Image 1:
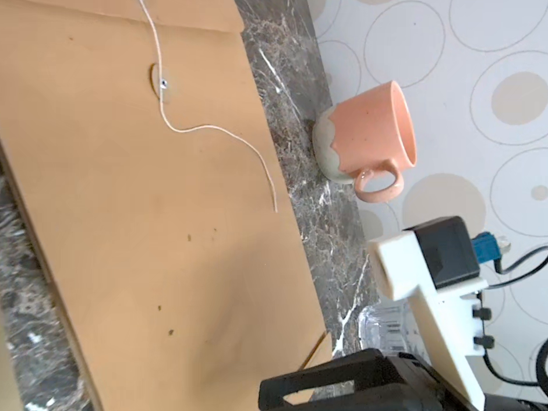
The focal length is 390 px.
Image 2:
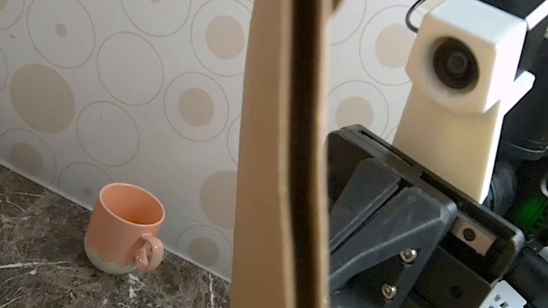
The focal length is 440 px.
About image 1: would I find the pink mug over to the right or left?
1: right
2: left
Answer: 1
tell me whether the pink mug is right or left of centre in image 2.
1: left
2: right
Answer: 1
